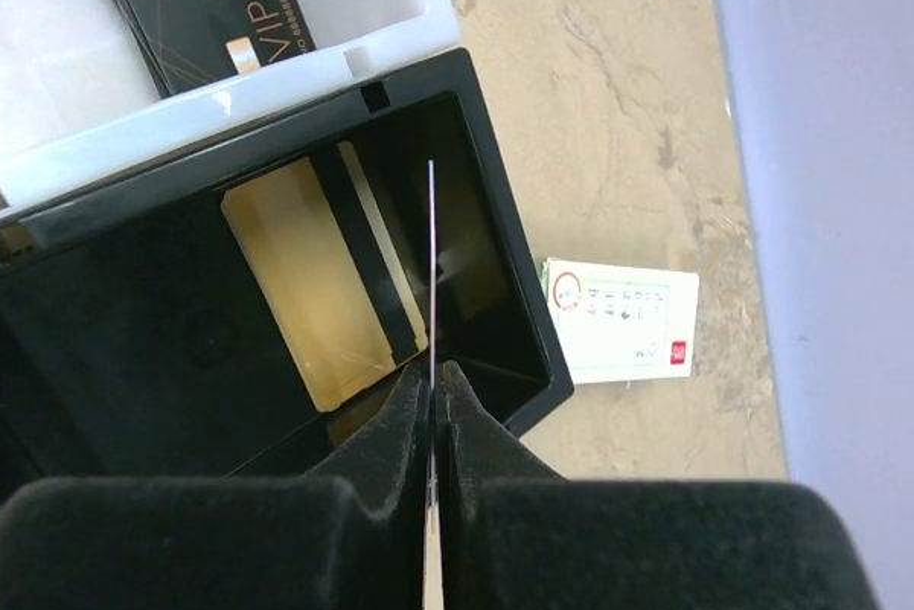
1. How long is a straight line from the fingertips to the sleeved grey credit card at pixel [207, 3]? [centimetres] No need to be exact. Answer in a sentence.
It measures 14 centimetres.
